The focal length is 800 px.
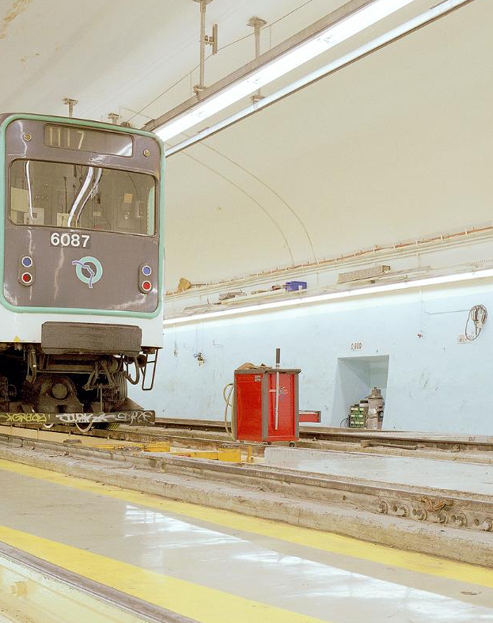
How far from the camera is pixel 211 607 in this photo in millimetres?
1939

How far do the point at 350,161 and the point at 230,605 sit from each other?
9.63 metres

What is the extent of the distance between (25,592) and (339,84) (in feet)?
27.8

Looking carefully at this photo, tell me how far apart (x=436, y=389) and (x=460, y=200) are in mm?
2778

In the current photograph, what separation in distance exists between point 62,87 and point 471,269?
6023 mm

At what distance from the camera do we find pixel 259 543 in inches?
114

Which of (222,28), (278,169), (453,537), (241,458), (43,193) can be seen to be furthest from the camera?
(278,169)

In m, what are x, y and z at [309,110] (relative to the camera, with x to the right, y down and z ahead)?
(0.81, -2.55, 10.43)

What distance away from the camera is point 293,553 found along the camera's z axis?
273 centimetres

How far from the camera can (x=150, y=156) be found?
25.2 feet

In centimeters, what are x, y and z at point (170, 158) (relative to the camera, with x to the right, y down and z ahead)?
(-117, -234, 1269)

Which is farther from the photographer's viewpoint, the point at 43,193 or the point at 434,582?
the point at 43,193

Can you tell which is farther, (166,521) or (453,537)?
(166,521)

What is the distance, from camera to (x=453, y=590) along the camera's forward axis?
221cm

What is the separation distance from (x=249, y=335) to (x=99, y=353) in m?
8.53

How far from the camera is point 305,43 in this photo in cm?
650

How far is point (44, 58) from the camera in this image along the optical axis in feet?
33.9

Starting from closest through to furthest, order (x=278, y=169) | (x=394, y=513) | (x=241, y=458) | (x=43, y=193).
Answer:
(x=394, y=513) < (x=241, y=458) < (x=43, y=193) < (x=278, y=169)

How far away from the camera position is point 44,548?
2663 mm

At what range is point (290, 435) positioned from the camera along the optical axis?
28.3ft

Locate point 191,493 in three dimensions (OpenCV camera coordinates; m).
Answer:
(-0.27, 0.91, 3.90)

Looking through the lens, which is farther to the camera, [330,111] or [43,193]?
[330,111]

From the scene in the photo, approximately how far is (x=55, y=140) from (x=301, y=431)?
14.3 ft
